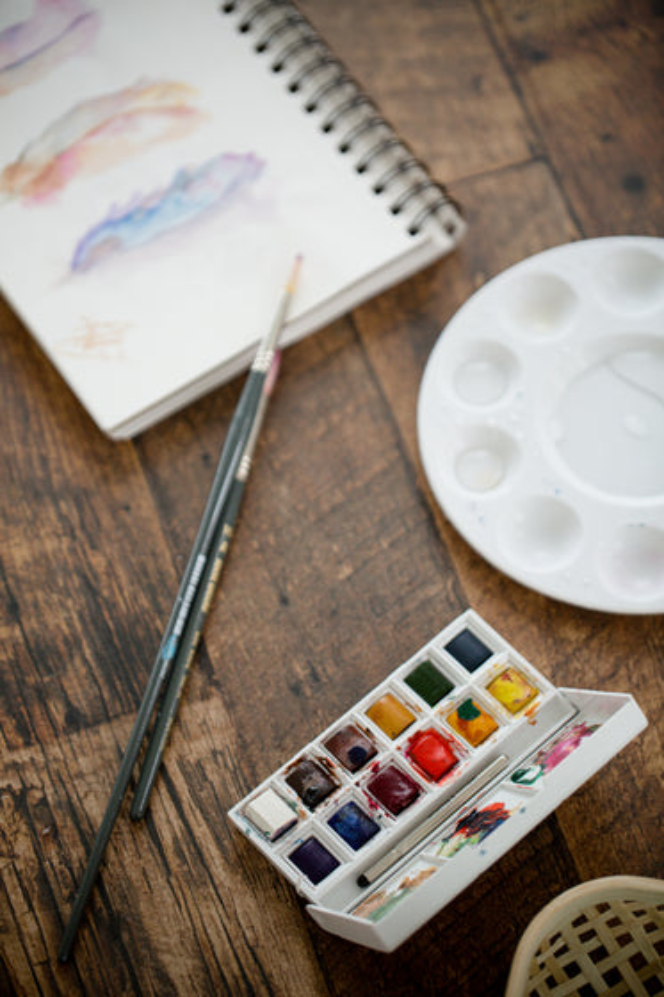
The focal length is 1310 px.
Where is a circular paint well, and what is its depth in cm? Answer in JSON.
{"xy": [542, 533], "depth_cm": 55.7}
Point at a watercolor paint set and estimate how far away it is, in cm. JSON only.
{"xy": [429, 784], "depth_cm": 51.4}
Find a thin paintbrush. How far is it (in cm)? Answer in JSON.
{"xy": [180, 604], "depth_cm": 55.4}
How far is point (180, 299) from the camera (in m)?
0.57
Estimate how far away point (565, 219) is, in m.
0.60
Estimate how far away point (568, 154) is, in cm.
60.2
